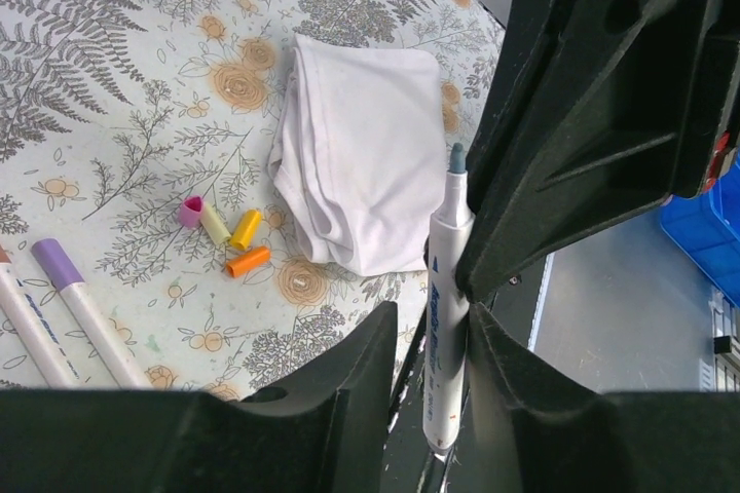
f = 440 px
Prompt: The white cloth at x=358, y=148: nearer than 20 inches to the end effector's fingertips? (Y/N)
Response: Y

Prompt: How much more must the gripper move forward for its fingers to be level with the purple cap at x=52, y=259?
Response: Around 0.077 meters

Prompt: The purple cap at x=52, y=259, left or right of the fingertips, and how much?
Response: 0.220 meters to the left

